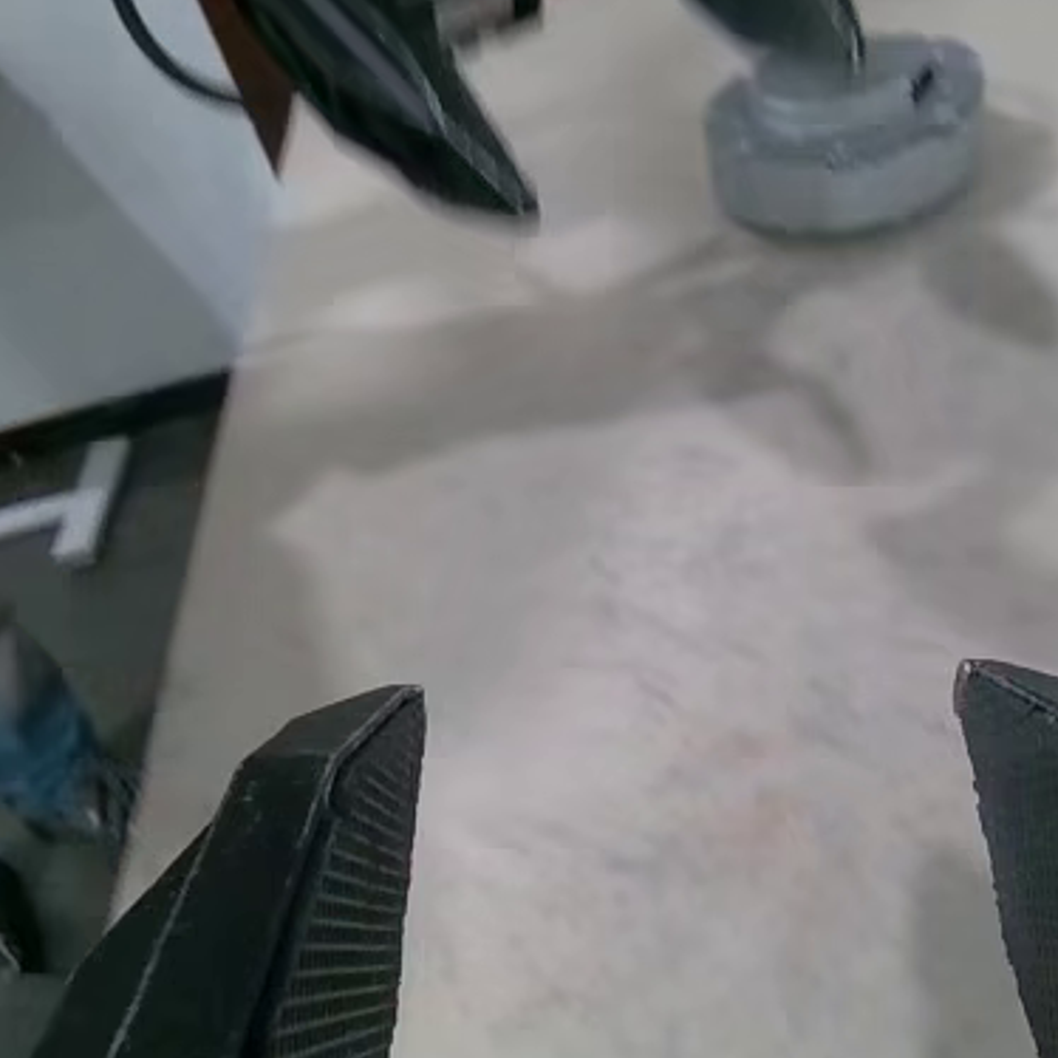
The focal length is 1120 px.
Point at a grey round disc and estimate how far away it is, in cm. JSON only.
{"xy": [821, 154], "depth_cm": 31.9}
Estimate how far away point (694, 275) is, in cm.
33.1
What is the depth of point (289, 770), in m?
0.078
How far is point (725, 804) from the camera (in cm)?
21.1
